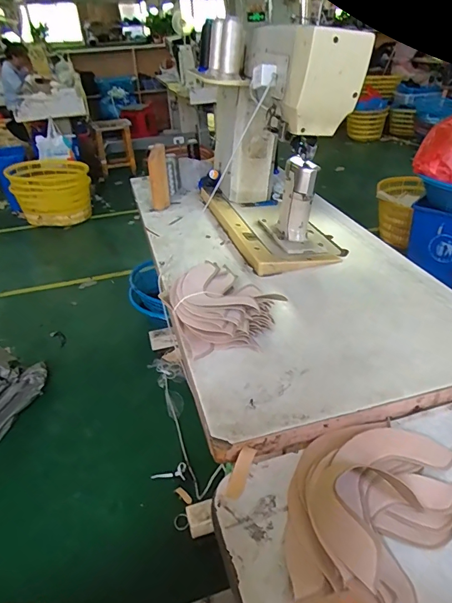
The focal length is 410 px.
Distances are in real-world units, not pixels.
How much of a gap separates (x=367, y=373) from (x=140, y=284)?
5.291 feet

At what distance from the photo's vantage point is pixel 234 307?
26.07 inches

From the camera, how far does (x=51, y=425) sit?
1.52 m

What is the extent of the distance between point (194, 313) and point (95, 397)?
3.491 feet

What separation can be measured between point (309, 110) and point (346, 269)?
0.33m

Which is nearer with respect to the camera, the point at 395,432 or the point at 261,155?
the point at 395,432

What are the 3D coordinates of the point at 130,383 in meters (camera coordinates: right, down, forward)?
(-0.391, 0.339, 1.703)

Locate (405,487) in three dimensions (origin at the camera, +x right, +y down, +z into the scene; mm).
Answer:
(207, 215, 480)

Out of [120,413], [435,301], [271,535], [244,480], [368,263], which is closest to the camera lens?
[271,535]

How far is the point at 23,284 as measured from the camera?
266.4 centimetres

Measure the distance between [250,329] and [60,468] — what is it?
1.10 m

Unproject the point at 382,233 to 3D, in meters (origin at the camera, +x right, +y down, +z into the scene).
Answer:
(0.982, -0.427, 2.603)

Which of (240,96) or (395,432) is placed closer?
(395,432)

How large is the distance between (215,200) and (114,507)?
39.74 inches

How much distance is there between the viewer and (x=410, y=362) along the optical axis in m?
0.64

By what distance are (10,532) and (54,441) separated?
299mm

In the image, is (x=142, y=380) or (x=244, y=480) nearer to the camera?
(x=244, y=480)

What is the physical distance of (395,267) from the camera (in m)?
0.89

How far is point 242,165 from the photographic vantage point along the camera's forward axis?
1.15 meters

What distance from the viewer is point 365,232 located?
1050 mm

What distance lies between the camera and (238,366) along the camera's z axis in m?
0.64

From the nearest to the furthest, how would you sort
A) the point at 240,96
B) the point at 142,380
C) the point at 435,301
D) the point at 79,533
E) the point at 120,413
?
1. the point at 435,301
2. the point at 240,96
3. the point at 79,533
4. the point at 120,413
5. the point at 142,380

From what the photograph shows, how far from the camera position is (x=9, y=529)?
1306 millimetres
